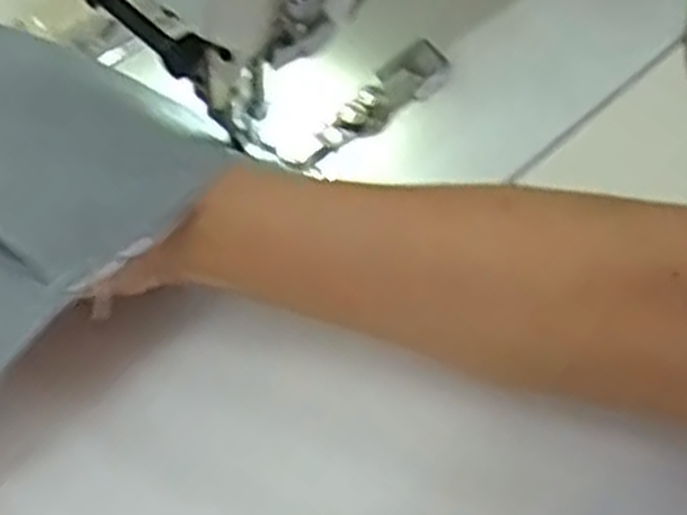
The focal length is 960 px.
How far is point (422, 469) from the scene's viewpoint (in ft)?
1.047

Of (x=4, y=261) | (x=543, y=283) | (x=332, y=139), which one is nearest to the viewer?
(x=4, y=261)

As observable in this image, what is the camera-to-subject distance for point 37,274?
25.7 cm

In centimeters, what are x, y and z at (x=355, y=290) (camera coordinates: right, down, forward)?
(0.4, 1.1, 31.8)

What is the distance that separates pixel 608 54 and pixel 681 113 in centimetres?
4.6

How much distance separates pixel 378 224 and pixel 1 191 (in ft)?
0.369

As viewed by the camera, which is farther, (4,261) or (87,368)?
(87,368)

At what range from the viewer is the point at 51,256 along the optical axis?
0.261 meters

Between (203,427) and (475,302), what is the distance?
0.321ft

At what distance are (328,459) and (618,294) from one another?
10.8 cm

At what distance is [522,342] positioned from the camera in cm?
31.4

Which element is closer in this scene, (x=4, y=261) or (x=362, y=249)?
(x=4, y=261)

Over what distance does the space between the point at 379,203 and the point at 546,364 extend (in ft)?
0.251

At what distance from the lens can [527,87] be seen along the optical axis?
18.44 inches

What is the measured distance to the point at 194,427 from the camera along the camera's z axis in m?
0.316

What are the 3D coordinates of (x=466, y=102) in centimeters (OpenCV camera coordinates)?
(5.9, -7.4, 46.3)

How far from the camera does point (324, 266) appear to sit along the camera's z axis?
12.35 inches

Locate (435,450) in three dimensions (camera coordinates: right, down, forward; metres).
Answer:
(0.032, 0.066, 0.325)

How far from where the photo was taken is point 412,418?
33.1 centimetres

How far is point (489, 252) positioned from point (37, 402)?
15.2 cm

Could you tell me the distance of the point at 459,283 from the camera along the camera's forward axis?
0.310m

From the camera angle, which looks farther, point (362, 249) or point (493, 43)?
point (493, 43)

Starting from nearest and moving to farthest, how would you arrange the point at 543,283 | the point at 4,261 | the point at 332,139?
the point at 4,261 < the point at 543,283 < the point at 332,139
